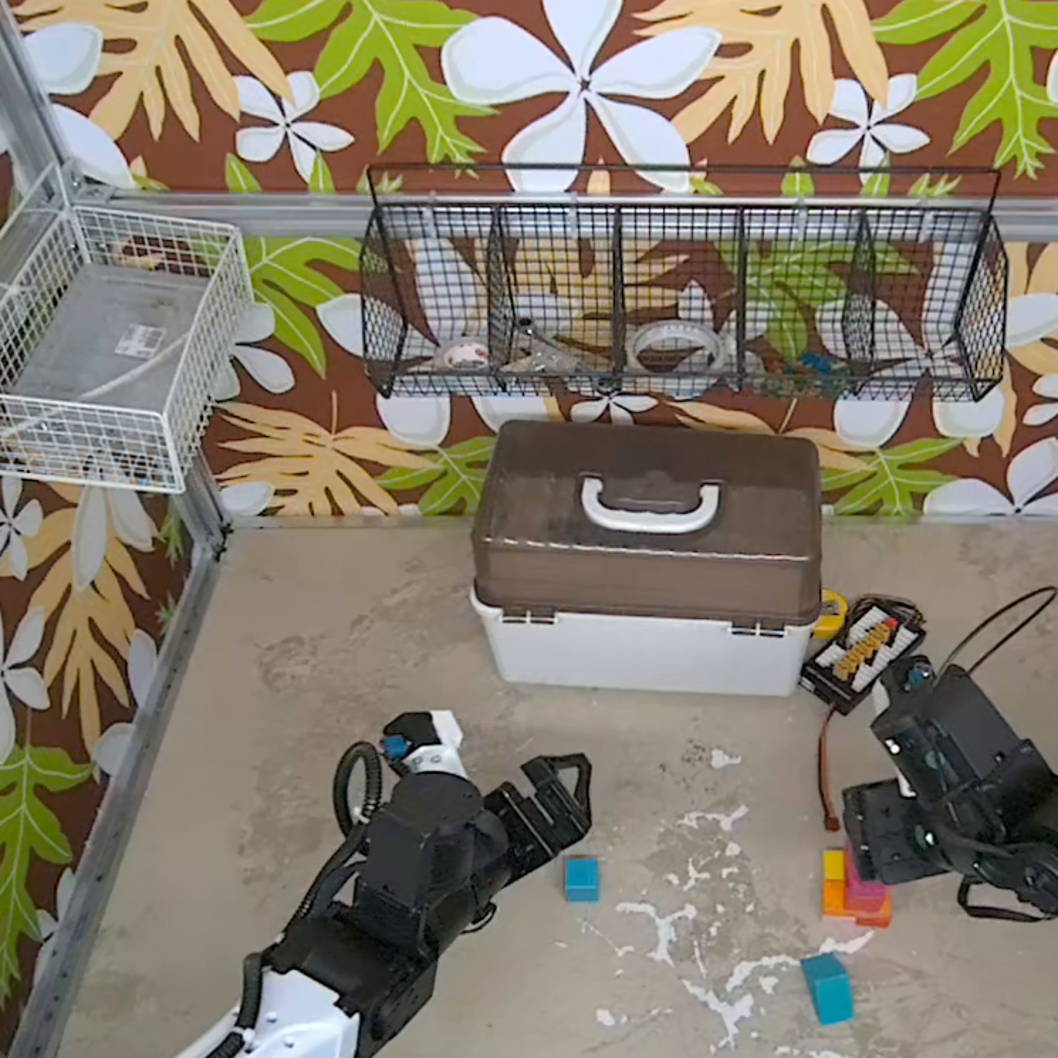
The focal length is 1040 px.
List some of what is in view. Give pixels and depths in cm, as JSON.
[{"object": "black wire basket", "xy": [500, 279], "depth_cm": 98.0}, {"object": "red black cable", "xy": [828, 716], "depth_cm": 105.0}, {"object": "teal rectangular block", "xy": [830, 986], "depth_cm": 87.7}, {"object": "white box with brown lid", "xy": [604, 555], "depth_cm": 90.8}]
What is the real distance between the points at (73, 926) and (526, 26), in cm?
88.9
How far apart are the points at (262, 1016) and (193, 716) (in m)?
0.61
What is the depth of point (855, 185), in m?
0.94
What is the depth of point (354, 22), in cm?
83.3
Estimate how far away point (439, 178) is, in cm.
93.5
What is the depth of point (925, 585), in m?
1.18
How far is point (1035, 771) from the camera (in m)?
0.59
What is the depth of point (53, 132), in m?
0.90
